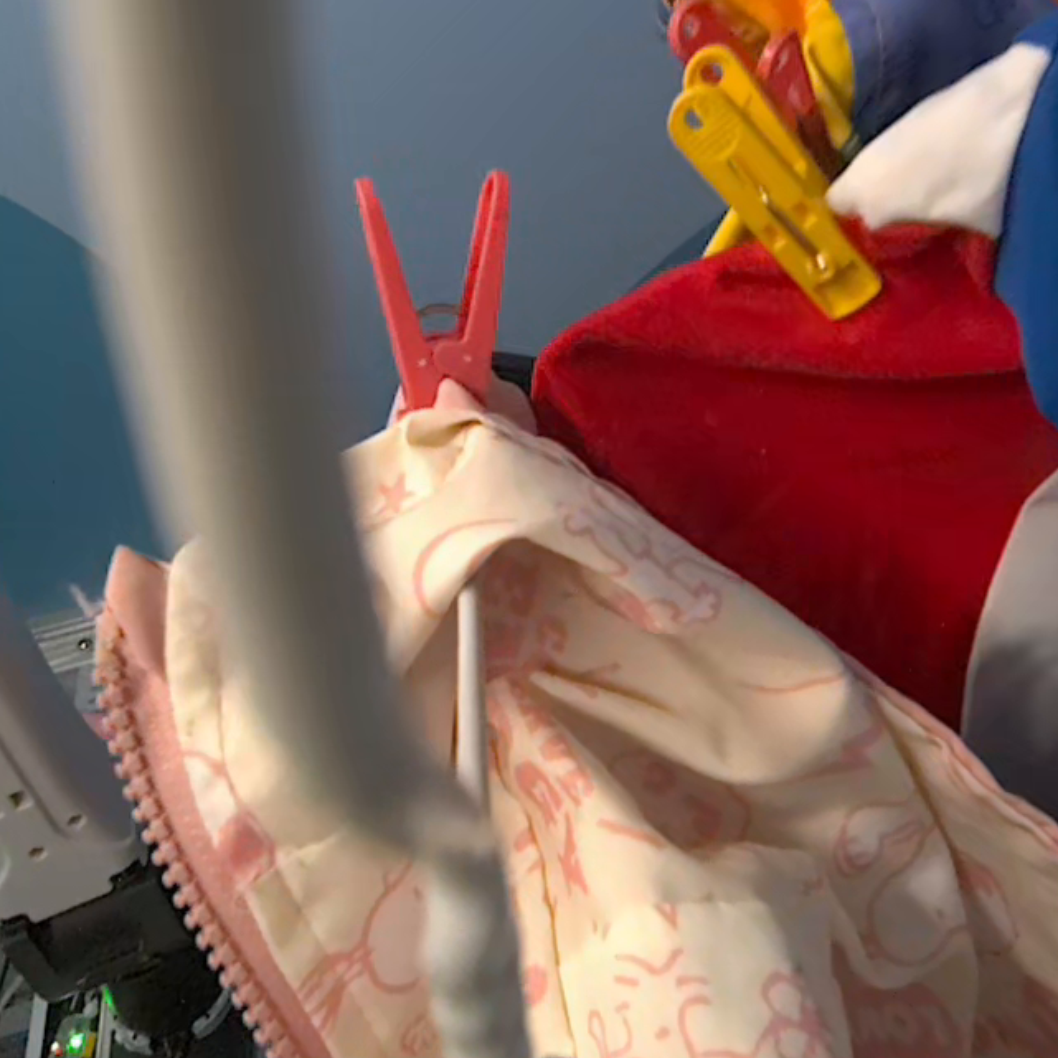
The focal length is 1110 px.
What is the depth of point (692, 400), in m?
0.267
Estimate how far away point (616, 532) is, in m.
0.212
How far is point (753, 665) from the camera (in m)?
0.213
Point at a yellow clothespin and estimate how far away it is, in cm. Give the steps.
Position in the image: (727, 131)
Edge pixels: (683, 91), (839, 317)
Size in pixels = √((839 − 683)² + (317 − 91)²) = 275 px
True size ≈ 5.7 cm
Depth = focal length × true size ÷ size in pixels = 1110 × 5.7 ÷ 275 = 23.0 cm
